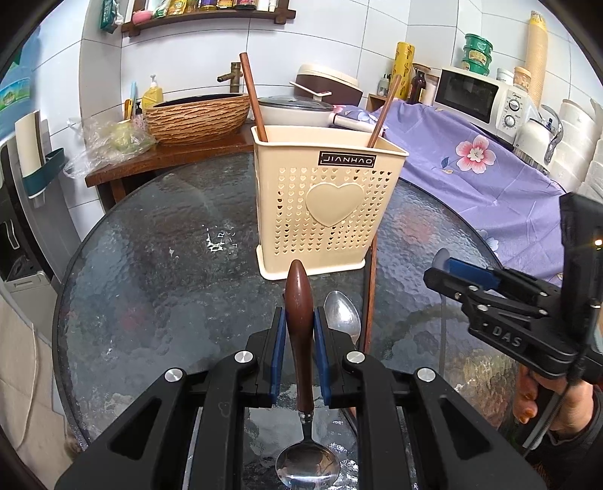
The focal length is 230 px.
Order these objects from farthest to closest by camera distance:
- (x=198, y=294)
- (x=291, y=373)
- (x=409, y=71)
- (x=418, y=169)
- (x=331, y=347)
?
(x=409, y=71)
(x=418, y=169)
(x=198, y=294)
(x=291, y=373)
(x=331, y=347)

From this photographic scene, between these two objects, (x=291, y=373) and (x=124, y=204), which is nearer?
(x=291, y=373)

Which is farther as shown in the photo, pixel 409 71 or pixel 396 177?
pixel 409 71

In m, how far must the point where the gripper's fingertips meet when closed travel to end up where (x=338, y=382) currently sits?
0.066

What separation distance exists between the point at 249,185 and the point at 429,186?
57.6 cm

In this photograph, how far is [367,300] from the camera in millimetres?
256

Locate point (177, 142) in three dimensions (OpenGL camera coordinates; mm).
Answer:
(-390, 351, -593)

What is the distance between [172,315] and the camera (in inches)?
8.34

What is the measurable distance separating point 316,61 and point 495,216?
1042 millimetres

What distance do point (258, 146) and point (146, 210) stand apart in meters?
0.311

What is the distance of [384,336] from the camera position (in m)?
0.222

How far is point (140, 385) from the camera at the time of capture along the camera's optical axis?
0.148 metres

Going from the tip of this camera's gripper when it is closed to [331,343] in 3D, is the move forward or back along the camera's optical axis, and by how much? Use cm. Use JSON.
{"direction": "back", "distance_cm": 4.4}

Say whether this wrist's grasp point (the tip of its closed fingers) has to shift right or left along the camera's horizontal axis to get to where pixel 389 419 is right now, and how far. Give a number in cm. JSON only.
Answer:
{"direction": "right", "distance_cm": 2.3}

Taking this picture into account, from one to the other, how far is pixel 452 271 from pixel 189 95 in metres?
1.143

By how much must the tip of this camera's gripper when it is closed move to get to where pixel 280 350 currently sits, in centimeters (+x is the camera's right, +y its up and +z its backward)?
(-0.8, -0.3, 4.5)

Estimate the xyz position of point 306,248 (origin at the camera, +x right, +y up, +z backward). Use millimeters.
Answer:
(6, 5, -247)

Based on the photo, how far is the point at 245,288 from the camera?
0.826ft

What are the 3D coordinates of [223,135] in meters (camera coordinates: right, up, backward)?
(-0.254, 0.388, -0.659)

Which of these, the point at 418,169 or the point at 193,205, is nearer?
the point at 193,205

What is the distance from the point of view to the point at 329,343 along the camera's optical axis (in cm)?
8.7

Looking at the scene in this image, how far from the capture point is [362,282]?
0.275 m

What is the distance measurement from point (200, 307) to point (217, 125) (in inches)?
23.87

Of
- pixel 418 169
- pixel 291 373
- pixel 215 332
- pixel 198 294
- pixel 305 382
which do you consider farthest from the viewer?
pixel 418 169

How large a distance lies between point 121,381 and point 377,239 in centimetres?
38.2

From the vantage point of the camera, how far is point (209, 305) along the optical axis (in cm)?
22.9

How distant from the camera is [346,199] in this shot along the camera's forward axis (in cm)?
20.9
